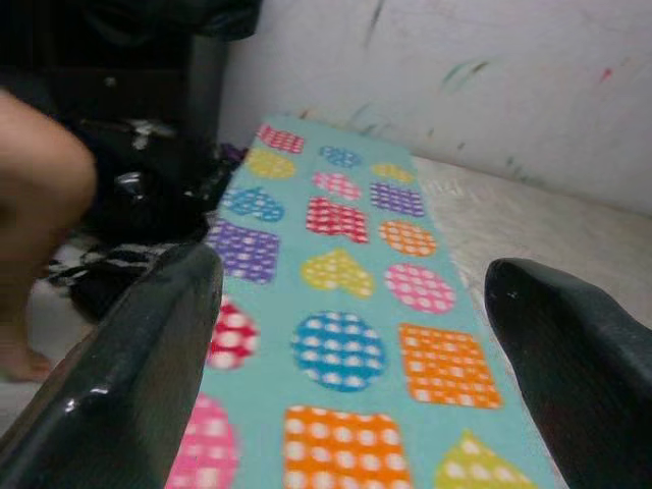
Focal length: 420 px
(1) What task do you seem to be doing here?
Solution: Possibly approaching a patterned mat or board
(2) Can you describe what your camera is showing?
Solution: Between two dark gripper fingers, a long teal surface covered in colorful polka-dot and checked shapes stretches toward a pale, marked wall, with someone's bare skin and dark clutter on the left.
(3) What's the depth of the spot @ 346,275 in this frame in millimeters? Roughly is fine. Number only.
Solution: 693
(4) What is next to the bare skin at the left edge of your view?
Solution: Dark, cluttered items are next to it.
